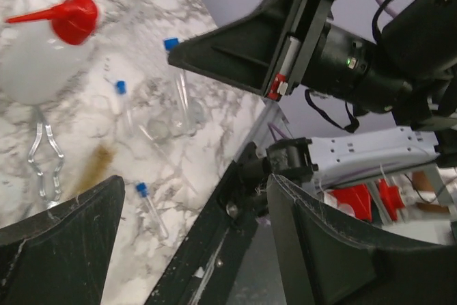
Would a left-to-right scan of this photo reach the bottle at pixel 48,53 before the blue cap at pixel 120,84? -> Yes.
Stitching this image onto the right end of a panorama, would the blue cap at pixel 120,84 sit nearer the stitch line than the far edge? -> Yes.
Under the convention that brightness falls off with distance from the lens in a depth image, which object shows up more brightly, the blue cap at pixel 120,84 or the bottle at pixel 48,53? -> The bottle.
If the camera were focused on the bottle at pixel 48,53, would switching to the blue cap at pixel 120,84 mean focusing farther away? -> Yes.
